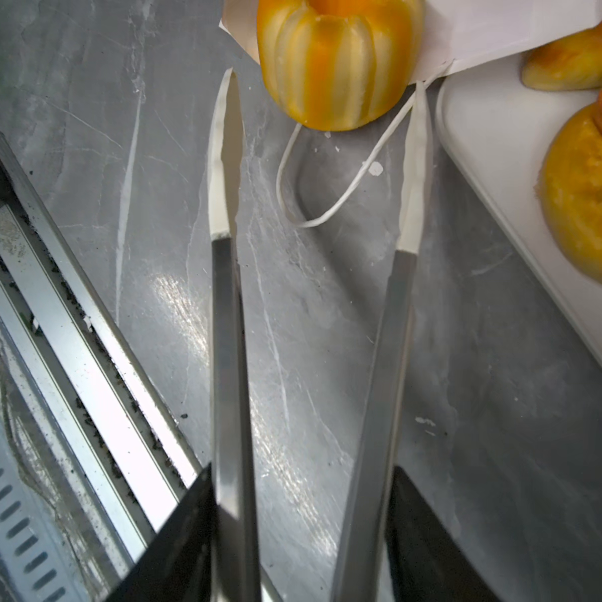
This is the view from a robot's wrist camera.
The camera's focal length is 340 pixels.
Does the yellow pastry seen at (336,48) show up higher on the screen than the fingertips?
yes

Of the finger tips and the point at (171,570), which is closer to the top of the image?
the finger tips

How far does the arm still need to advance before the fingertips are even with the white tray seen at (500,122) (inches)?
around 6.5 inches

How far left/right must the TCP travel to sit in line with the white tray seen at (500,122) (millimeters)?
right: 124 millimeters

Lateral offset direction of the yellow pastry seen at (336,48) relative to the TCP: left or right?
right

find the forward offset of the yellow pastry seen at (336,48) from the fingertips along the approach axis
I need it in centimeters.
around 13.1 centimeters

